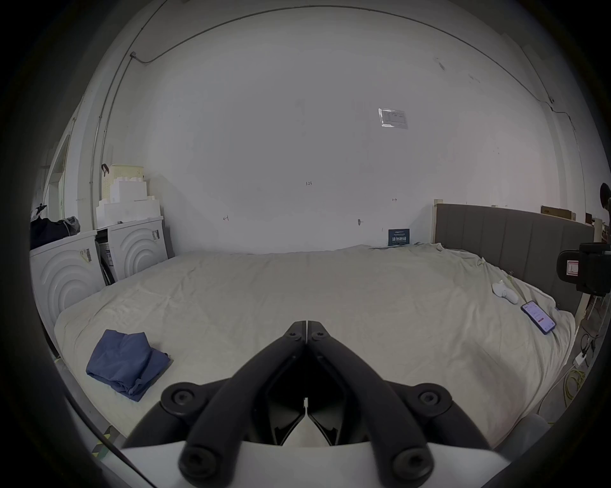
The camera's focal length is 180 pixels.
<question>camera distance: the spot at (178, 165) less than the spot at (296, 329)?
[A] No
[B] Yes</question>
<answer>A</answer>
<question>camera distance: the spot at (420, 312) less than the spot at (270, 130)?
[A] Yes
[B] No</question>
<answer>A</answer>
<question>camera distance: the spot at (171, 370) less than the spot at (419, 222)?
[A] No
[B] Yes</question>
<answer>B</answer>
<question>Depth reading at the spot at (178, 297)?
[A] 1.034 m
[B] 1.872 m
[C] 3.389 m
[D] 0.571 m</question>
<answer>D</answer>
